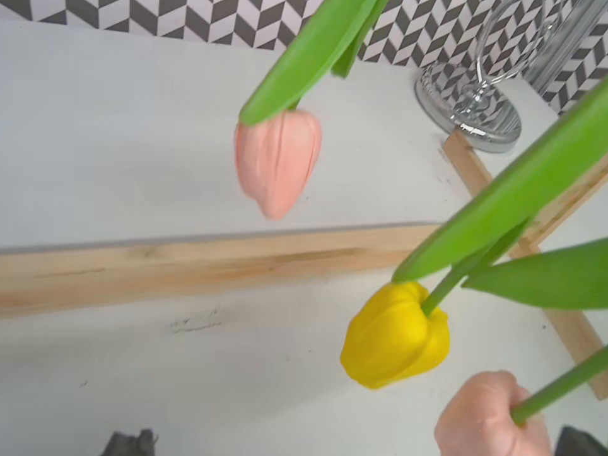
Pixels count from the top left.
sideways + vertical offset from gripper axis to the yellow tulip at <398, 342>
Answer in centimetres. 2.7 to the right / 3.4 down
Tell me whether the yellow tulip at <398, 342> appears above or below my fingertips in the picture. above
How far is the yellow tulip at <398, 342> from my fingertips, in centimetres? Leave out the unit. 7.8
